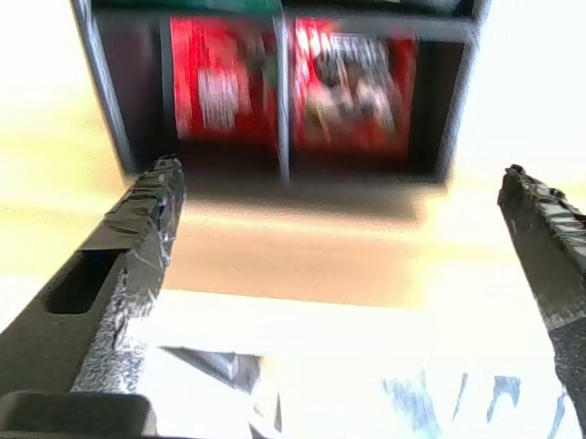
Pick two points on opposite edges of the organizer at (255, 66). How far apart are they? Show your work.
Real size ≈ 16.7 cm
Opposite edges: (90, 66), (470, 66)
Size in the image = 470 - 90 = 380 px
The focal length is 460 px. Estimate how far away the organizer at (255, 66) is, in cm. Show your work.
Distance = focal length × real size / size in the image = 460 × 16.7 / 380 = 20.2 cm
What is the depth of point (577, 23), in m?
0.231
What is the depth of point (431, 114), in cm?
22.7
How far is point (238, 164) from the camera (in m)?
0.255
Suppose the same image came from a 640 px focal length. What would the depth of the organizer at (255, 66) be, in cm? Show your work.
Distance = focal length × real size / size in the image = 640 × 16.7 / 380 = 28.1 cm
